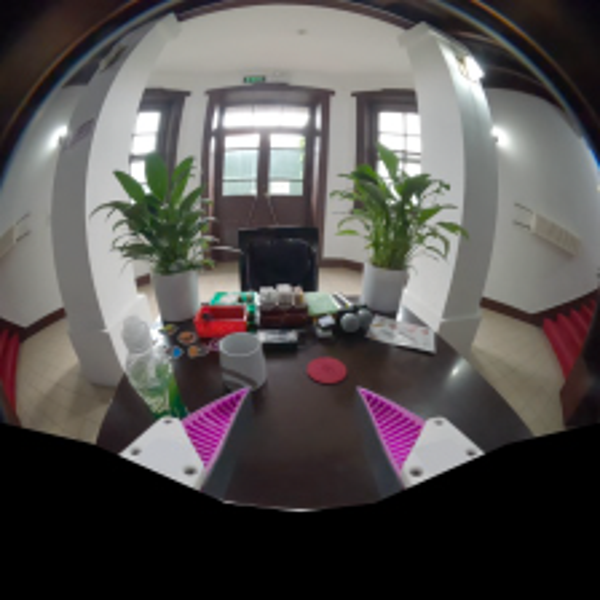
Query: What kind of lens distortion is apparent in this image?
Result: Strong fisheye distortion
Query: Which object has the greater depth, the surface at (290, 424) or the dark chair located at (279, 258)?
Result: dark chair located at (279, 258)
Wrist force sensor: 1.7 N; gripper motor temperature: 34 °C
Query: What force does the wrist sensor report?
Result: 1.7 N
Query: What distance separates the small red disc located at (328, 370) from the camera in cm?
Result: 50.2
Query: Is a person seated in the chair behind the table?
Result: No, the chair is unoccupied.
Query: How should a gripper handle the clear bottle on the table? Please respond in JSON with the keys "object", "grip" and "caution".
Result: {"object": "clear bottle", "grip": "Close gently around the body and keep it upright.", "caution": "Avoid squeezing hard, as the bottle may deform or spill any contents."}
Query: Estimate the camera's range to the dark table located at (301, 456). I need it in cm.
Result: 30.8
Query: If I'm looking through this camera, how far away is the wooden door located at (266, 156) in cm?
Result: 315.8
